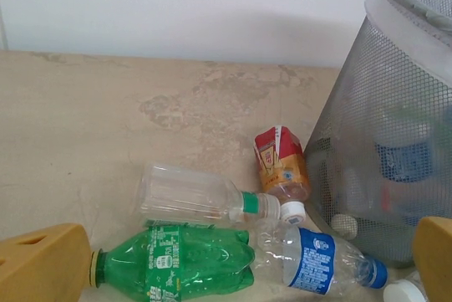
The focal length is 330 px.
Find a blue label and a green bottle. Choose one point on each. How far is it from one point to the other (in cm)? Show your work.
Blue label: at (314, 273), depth: about 32.8 cm
Green bottle: at (170, 264), depth: about 29.1 cm
Offset across the image: about 14.0 cm
Depth offset = 32.8 - 29.1 = 3.7 cm
Straight-line distance = sqrt(offset across the image^2 + depth offset^2) = sqrt(14.0^2 + 3.7^2) = 14.5 cm
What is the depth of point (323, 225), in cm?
40.7
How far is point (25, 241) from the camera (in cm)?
8.2
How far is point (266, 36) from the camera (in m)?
0.688
